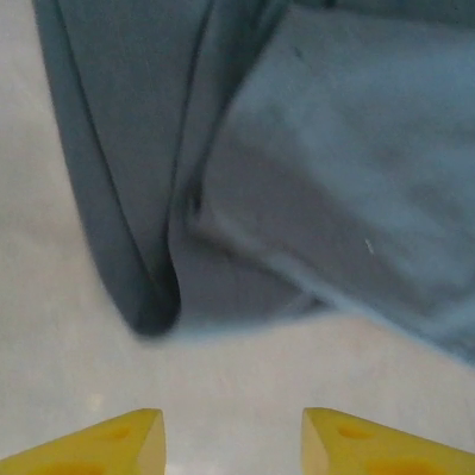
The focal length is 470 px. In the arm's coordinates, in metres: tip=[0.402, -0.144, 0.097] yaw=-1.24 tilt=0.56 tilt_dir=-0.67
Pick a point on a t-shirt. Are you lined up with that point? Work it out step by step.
T-shirt: at (389, 173)
Spot straight below the gripper: (128, 328)
Error right in the image ≈ 0.100 m
Error up in the image ≈ 0.051 m
Image right, in the arm's axes = (cos(yaw), sin(yaw)) = (cos(-1.24), sin(-1.24)) = (0.325, -0.946)
Image up, in the arm's axes = (-sin(yaw), cos(yaw)) = (0.946, 0.325)
Move = error right × image right + error up × image up = 0.100 × (0.325, -0.946) + 0.051 × (0.946, 0.325) = (0.081, -0.078) m
New position = tip + move = (0.402, -0.144) + (0.081, -0.078) = (0.483, -0.222) m
Length of the move = √(0.081² + (-0.078)²) = 0.112 m
Lined up (within 0.02 m)? 0.112 ≥ 0.02, so no
